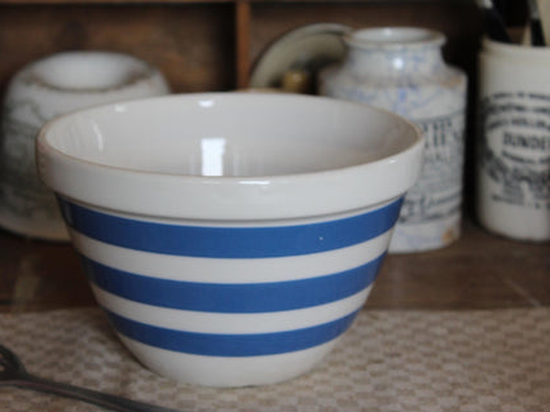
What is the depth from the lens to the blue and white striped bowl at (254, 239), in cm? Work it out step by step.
Opposite edges: (37, 163), (421, 163)
Actual size parallel to the image plane ~ 16.4 cm
Apparent size = 421 - 37 = 384 px
Focal length ~ 1700 px
Distance from the camera = focal length * actual size / apparent size = 1700 * 16.4 / 384 = 72.6 cm
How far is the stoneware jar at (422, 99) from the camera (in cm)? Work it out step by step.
Opposite edges: (357, 29), (452, 243)
Actual size parallel to the image plane ~ 12.9 cm
Apparent size = sqrt((452 - 357)**2 + (243 - 29)**2) = 234 px
Distance from the camera = focal length * actual size / apparent size = 1700 * 12.9 / 234 = 93.7 cm
